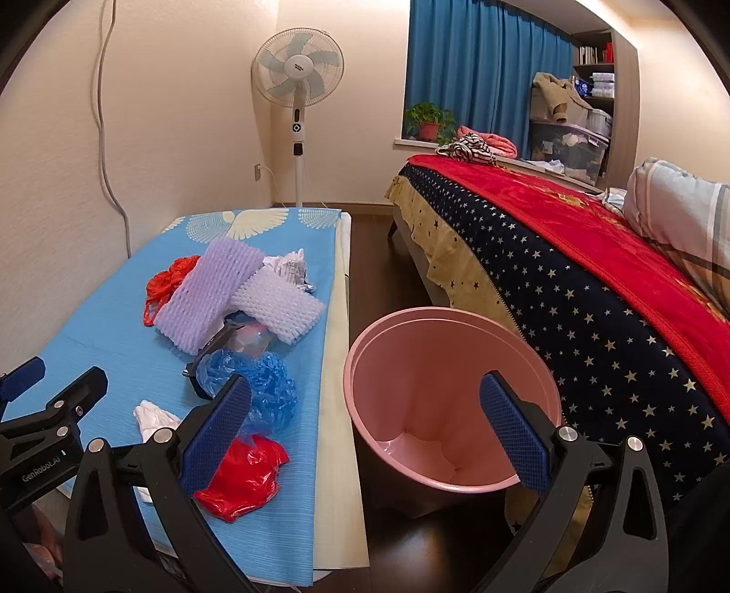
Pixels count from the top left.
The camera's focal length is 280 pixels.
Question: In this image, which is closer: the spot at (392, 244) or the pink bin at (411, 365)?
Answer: the pink bin at (411, 365)

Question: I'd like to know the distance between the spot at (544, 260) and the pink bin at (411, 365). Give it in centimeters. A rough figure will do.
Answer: ~24 centimeters

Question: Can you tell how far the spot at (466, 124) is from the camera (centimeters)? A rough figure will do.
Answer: ~190 centimeters

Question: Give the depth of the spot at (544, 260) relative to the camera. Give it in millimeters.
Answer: ~300 millimeters

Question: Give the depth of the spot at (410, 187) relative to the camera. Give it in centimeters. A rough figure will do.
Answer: ~98 centimeters

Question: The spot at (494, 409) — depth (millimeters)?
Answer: ~92 millimeters

